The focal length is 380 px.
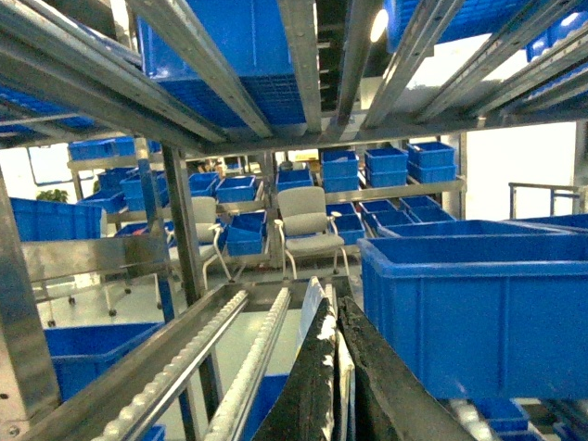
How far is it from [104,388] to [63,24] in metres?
0.531

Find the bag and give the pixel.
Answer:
[312,297]

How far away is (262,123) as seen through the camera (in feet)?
3.221

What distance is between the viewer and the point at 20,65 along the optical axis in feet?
1.603

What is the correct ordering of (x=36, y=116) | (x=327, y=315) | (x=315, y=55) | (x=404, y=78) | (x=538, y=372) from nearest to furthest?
1. (x=327, y=315)
2. (x=538, y=372)
3. (x=315, y=55)
4. (x=404, y=78)
5. (x=36, y=116)

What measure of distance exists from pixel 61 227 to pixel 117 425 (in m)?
0.675

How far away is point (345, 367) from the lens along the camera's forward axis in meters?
0.078

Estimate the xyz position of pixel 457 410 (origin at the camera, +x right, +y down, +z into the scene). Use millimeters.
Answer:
(210, 245, 467)

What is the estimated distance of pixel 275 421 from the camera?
0.060 metres

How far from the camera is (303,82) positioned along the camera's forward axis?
2.213ft

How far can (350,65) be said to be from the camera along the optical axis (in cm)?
67.8

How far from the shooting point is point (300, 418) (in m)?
0.060

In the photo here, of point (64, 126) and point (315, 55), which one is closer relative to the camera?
point (315, 55)

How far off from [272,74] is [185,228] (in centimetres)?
54.2

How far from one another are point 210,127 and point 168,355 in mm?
591

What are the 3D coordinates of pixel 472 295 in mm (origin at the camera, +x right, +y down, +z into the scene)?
(216, 91, 445)

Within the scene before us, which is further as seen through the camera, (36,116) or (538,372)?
(36,116)

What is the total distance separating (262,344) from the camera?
76.0 centimetres
